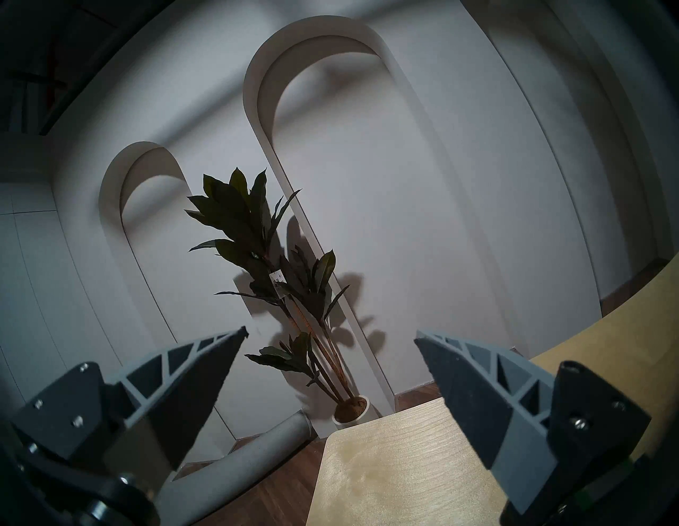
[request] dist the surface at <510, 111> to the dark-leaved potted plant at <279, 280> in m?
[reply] 1.4 m
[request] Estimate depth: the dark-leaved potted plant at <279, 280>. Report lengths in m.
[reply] 1.2 m
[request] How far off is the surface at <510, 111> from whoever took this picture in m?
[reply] 1.1 m
